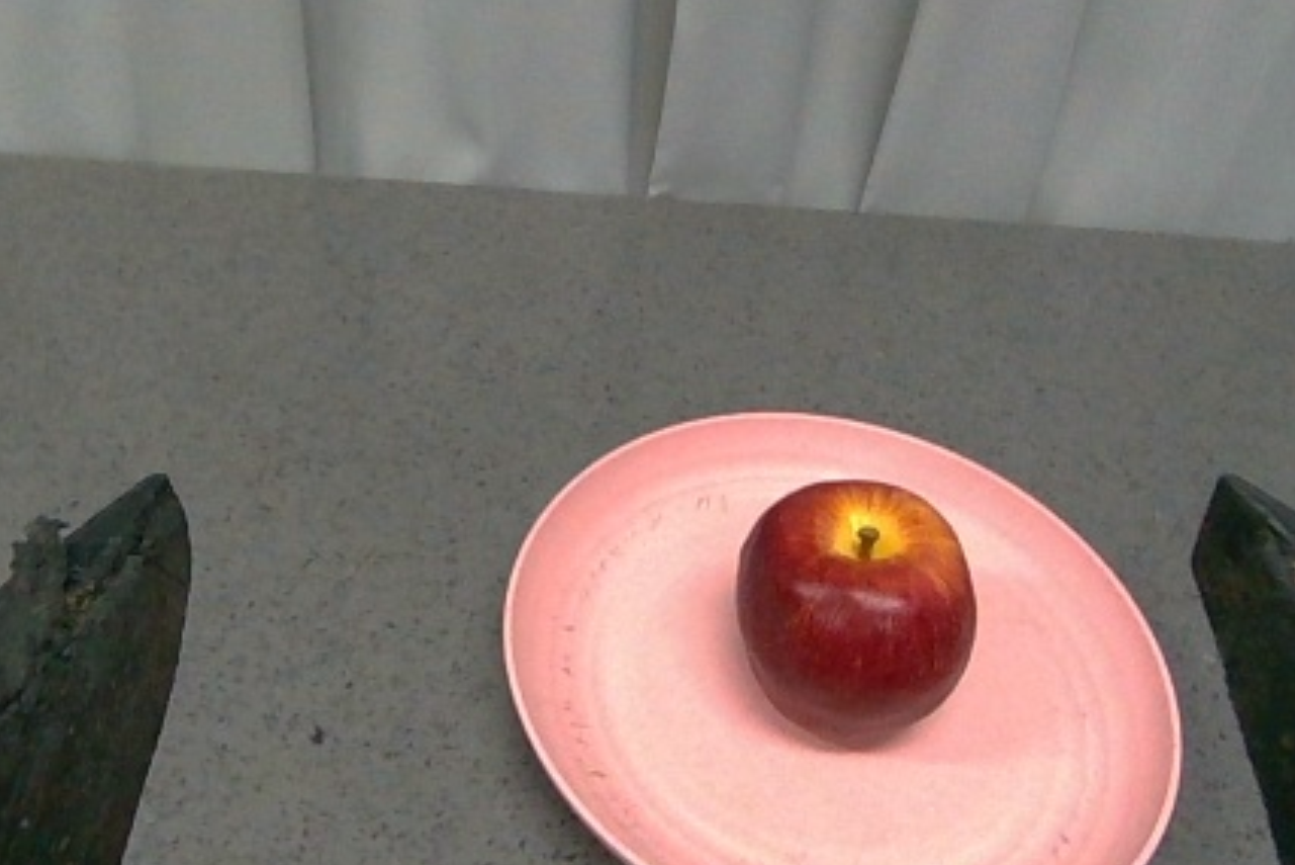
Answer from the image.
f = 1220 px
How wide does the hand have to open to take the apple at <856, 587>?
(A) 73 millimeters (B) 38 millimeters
A
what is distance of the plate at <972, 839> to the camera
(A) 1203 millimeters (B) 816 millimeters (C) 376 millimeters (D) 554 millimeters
C
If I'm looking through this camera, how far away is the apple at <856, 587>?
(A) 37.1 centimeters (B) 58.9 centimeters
A
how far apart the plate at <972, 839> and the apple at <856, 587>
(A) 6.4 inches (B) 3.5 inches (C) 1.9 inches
B
